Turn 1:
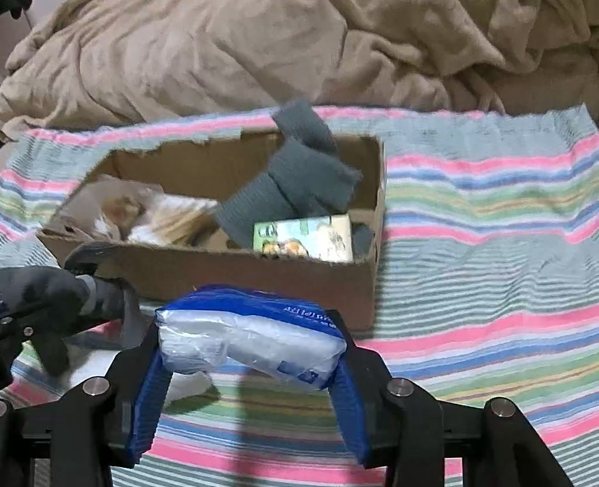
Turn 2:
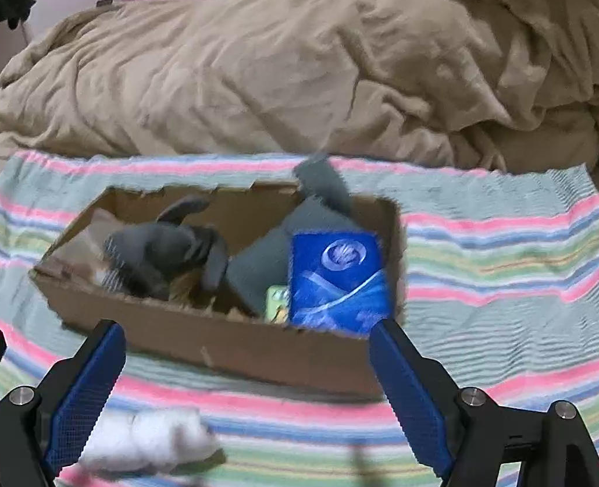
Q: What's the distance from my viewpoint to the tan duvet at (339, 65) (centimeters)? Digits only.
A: 35.8
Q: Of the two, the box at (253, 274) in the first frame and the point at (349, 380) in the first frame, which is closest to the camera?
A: point at (349, 380) in the first frame
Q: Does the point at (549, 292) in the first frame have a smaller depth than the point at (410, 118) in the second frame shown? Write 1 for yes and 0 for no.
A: 1
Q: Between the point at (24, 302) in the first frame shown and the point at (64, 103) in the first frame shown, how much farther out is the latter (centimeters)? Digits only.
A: 35.1
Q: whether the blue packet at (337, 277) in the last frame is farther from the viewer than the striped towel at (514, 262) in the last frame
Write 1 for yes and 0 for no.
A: 0
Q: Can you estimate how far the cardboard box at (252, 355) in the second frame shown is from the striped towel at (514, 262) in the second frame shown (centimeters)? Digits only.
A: 26.4
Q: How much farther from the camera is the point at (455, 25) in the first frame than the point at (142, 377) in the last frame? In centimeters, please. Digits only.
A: 8.9
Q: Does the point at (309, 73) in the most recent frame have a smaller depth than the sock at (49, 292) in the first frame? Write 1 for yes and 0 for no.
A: 0
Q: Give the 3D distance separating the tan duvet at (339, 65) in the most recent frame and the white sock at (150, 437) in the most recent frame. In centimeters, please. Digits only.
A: 37.8
